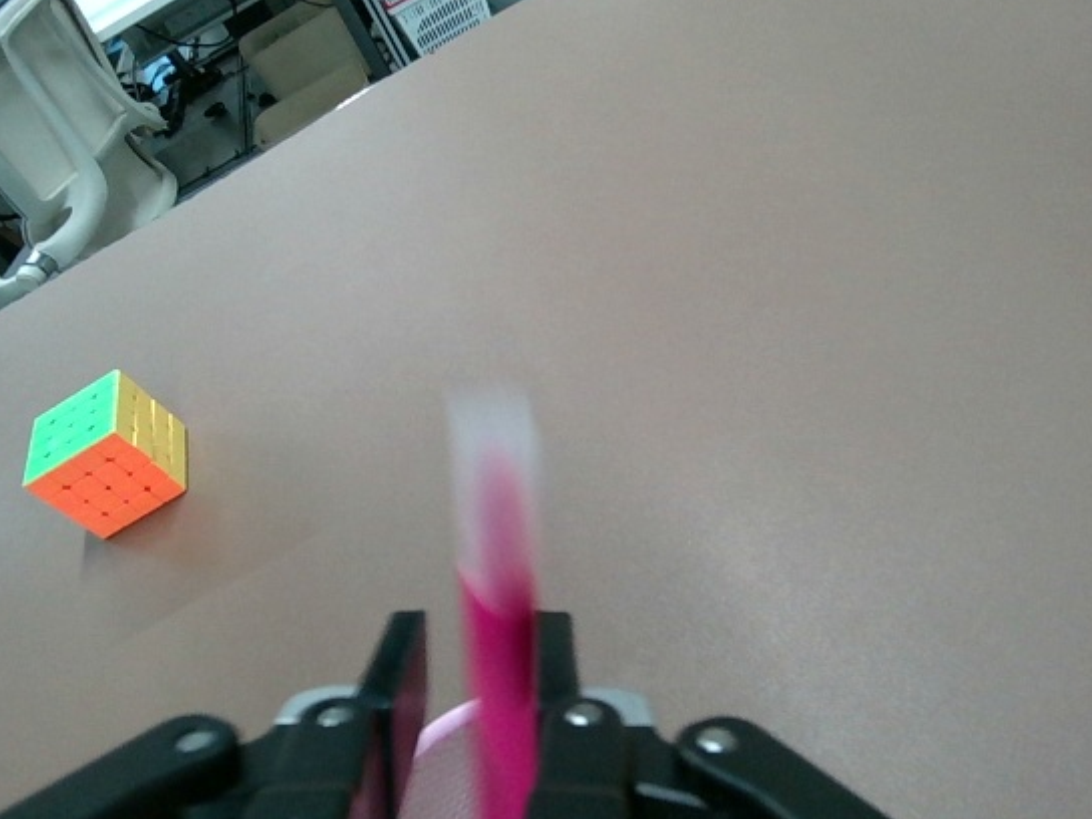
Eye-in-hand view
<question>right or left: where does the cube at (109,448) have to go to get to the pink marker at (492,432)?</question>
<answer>Right</answer>
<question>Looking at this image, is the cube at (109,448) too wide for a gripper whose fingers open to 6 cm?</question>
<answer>Yep</answer>
